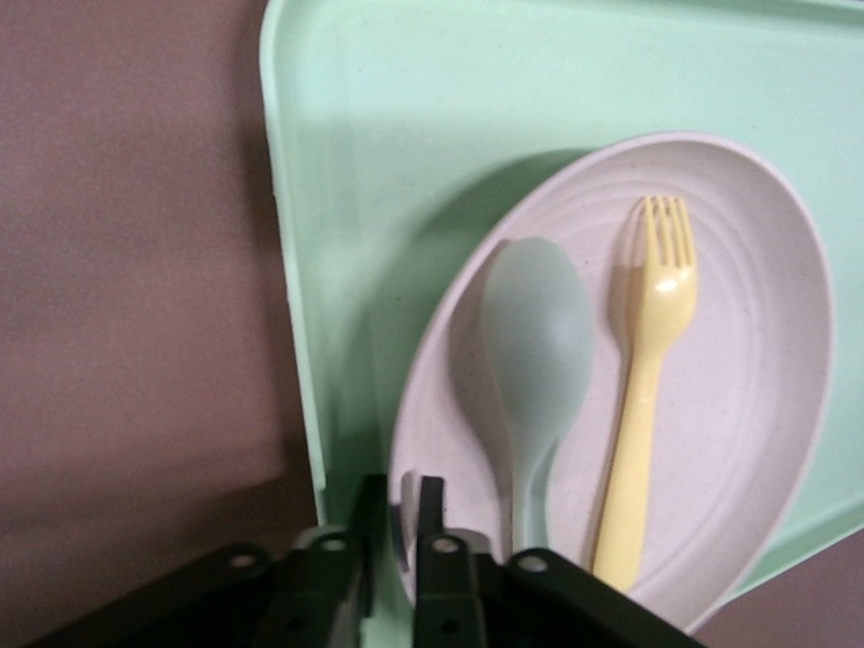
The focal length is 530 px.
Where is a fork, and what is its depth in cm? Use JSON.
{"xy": [670, 277], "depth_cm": 17.3}
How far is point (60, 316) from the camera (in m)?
0.124
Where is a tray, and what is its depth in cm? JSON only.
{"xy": [421, 114], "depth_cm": 14.4}
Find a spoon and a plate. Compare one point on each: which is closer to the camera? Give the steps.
Spoon: at (535, 320), depth ≈ 14.6 cm
Plate: at (743, 398), depth ≈ 21.8 cm
Depths: 14.6 < 21.8
Closer to the camera: spoon
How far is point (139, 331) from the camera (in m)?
0.132
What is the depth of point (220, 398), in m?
0.144
